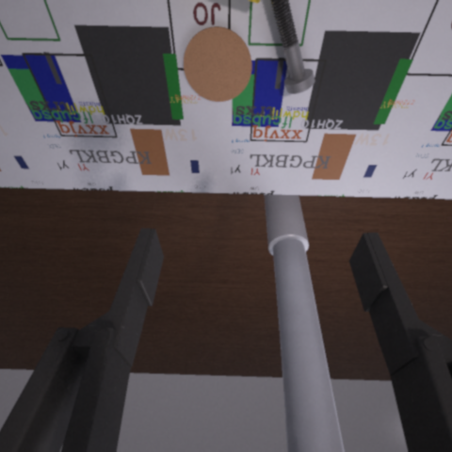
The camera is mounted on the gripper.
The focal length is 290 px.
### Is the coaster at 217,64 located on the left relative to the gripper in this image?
yes

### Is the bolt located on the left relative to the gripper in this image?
no

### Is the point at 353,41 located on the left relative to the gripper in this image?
no

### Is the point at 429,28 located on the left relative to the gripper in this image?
no

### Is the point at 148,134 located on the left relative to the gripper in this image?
yes

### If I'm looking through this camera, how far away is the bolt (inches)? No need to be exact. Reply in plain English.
Roughly 14 inches from the viewpoint.

